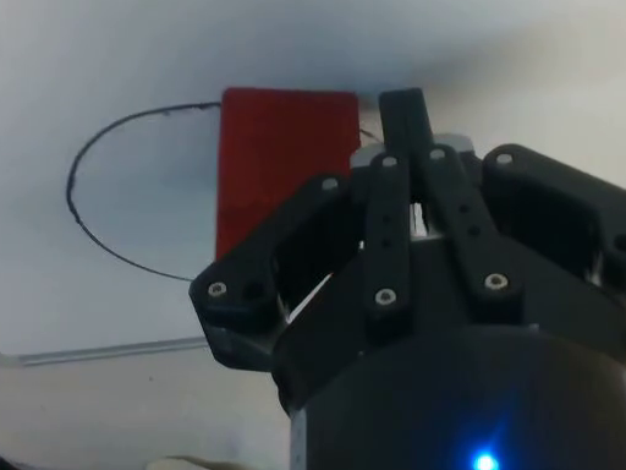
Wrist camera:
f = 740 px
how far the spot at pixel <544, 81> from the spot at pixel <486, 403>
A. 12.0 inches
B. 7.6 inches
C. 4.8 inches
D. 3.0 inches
B
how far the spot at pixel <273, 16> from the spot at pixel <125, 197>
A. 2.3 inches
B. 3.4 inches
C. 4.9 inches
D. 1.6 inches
C
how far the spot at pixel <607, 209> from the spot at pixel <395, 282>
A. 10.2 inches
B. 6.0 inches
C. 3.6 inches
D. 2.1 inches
D
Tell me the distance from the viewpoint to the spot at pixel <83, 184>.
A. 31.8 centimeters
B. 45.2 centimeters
A
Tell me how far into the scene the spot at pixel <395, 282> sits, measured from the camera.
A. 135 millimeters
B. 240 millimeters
A
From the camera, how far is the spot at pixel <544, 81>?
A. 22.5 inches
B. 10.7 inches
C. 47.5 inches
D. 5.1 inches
B
